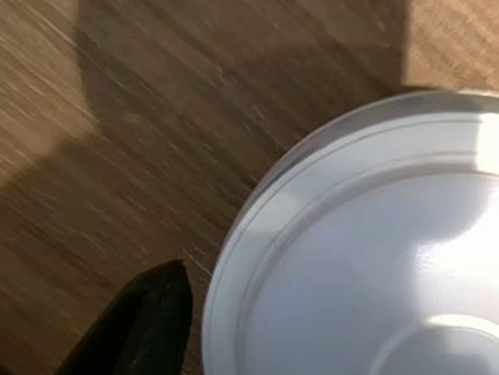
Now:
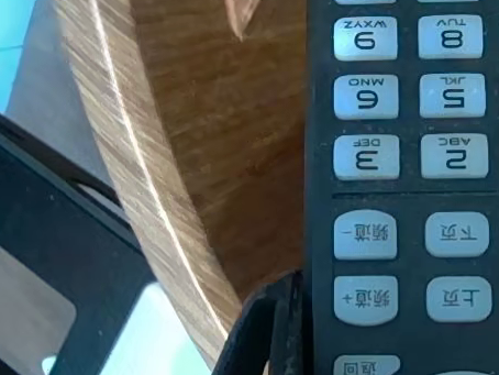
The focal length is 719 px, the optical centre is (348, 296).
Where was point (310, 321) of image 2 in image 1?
on the gripper
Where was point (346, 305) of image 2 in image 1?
moved
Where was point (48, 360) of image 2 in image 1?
out of view
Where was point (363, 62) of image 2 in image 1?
out of view
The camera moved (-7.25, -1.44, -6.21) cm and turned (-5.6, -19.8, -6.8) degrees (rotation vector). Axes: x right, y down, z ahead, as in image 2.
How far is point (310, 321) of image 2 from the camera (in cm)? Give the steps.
In image 1: it moves with the camera, so can't triangulate
Depth ≈ 9.2 cm
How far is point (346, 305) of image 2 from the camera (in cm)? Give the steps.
In image 1: it moved, so can't triangulate
Depth ≈ 9.0 cm
